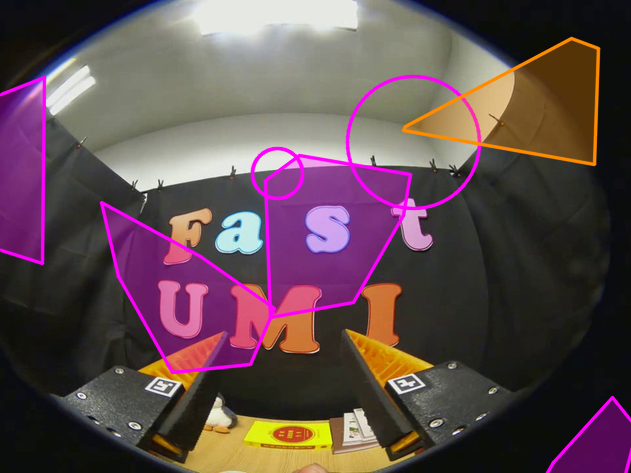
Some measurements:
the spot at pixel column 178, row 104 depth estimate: 1.62 m
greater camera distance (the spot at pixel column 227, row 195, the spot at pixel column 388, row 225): the spot at pixel column 227, row 195
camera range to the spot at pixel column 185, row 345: 0.73 m
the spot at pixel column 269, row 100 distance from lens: 1.87 m
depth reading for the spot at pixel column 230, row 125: 1.95 m
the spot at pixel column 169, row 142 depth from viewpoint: 1.81 m
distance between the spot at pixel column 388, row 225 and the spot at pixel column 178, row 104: 2.56 m
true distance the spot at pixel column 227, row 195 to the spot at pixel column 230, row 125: 1.50 m
